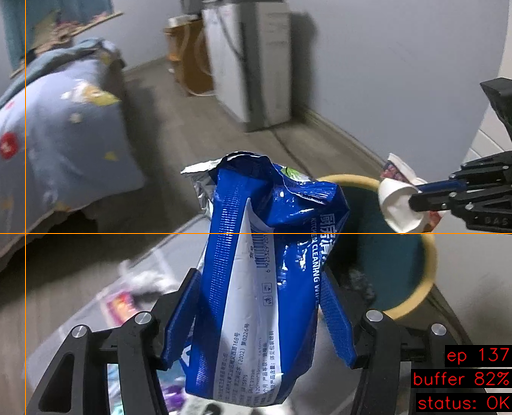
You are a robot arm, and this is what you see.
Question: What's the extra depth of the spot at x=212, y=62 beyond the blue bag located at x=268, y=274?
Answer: 0.863 metres

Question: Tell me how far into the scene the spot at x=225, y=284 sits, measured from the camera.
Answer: 0.101 metres

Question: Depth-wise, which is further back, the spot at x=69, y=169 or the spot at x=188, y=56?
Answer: the spot at x=188, y=56

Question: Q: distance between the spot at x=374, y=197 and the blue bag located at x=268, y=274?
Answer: 0.353 metres

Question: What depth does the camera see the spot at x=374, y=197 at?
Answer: 0.391 metres

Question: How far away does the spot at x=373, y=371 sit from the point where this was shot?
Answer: 0.046 metres

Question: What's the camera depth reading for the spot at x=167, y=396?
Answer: 0.193 metres

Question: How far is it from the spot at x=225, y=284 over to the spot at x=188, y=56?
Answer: 1.466 metres

